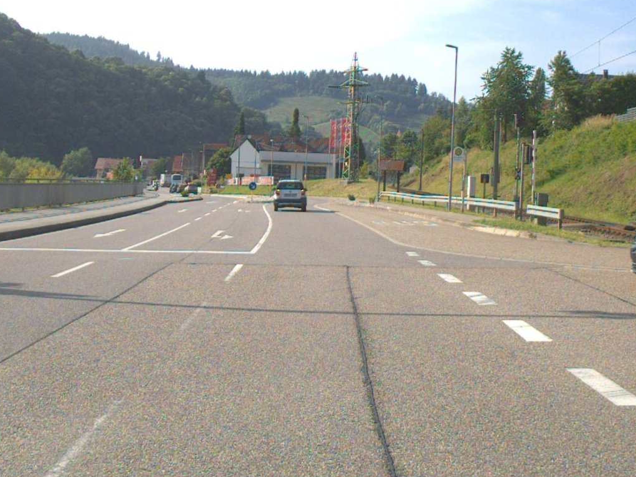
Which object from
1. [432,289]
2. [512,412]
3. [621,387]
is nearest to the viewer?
[512,412]

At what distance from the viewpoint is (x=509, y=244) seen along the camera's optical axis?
25622 millimetres

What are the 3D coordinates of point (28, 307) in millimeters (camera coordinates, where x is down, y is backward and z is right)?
(774, -12079, -3423)

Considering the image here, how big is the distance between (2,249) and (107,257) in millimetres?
3357

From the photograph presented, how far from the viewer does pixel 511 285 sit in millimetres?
15646

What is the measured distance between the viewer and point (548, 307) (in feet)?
42.1

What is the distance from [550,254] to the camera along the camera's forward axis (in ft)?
71.8

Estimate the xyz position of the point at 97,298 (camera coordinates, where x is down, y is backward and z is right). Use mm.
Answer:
(732, -13165, -2844)

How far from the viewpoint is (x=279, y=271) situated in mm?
17580

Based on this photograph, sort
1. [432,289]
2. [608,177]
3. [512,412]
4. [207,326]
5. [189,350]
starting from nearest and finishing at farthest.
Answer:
[512,412]
[189,350]
[207,326]
[432,289]
[608,177]

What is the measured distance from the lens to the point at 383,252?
75.4ft

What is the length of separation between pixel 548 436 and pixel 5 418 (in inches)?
136

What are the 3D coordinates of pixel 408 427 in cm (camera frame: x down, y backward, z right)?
(113, -641, 57)

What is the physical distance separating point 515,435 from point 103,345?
4.49m

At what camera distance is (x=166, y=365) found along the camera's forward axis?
852 cm

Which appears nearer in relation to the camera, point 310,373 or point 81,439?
point 81,439

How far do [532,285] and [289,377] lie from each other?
8331 mm

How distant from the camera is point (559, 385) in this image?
25.9 feet

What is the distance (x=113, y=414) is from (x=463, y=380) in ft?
9.34

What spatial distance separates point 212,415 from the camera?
679 centimetres

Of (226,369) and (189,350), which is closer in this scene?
(226,369)

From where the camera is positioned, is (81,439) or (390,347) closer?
(81,439)

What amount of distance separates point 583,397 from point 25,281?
390 inches
